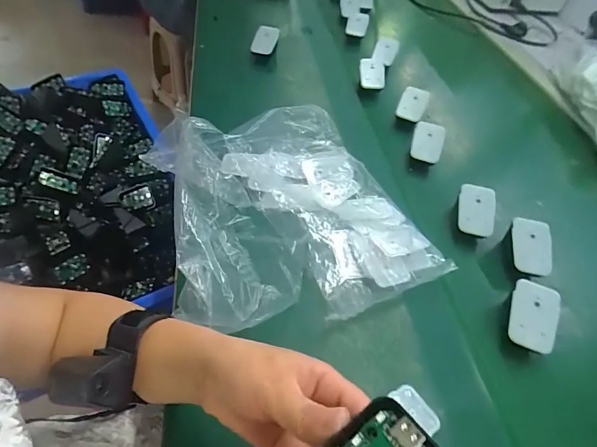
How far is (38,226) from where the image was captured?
0.58 metres

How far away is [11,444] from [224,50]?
2.333 feet

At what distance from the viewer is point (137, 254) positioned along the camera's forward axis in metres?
0.62

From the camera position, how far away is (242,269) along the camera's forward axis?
0.35 metres

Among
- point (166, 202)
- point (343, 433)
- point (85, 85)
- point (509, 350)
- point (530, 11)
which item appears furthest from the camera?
point (530, 11)

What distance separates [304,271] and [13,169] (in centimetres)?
55.4

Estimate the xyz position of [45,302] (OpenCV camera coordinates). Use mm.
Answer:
(-216, 67, 309)

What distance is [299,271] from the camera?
0.41 m

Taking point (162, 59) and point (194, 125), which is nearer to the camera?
point (194, 125)

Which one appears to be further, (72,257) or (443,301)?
(72,257)

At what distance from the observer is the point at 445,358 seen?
1.245 ft

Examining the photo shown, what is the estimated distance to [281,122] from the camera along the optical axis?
0.54 metres

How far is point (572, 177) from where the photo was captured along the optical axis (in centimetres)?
63.4

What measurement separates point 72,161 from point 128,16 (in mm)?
1093

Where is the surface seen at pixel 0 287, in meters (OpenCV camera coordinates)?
(-0.235, 0.050, 0.286)

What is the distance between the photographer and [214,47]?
75.4 cm

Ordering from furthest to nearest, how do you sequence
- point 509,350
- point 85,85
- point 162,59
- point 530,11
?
point 162,59
point 530,11
point 85,85
point 509,350

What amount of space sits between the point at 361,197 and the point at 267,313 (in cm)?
21.7

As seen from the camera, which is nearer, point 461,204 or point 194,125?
point 194,125

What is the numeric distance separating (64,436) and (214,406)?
0.26 meters

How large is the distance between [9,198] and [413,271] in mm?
608

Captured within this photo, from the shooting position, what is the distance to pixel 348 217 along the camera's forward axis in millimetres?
469

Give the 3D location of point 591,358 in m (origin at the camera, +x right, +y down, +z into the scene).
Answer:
(0.505, 0.234, 0.667)
